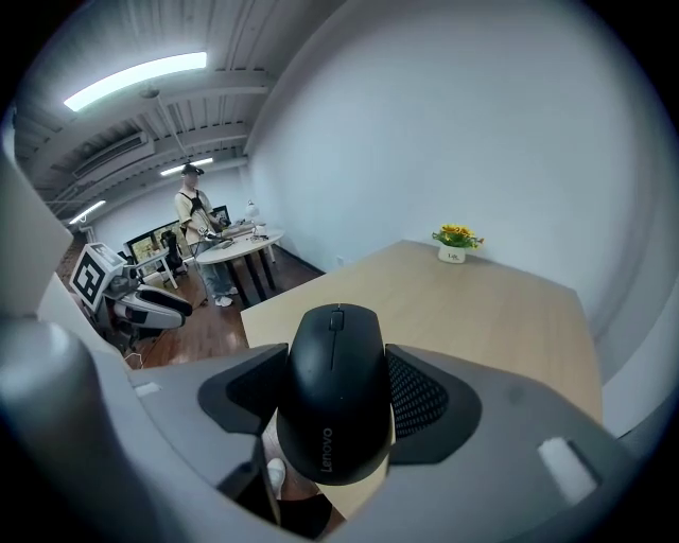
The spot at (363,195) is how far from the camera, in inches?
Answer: Approximately 46.6 in.
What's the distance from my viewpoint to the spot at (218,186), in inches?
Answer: Around 163.5 in.
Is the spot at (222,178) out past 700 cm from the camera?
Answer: No
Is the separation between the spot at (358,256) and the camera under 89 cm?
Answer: No
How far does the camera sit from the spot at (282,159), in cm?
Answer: Somewhere near 205.2 cm.
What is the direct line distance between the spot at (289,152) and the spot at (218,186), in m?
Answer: Straight line: 4.173 m.
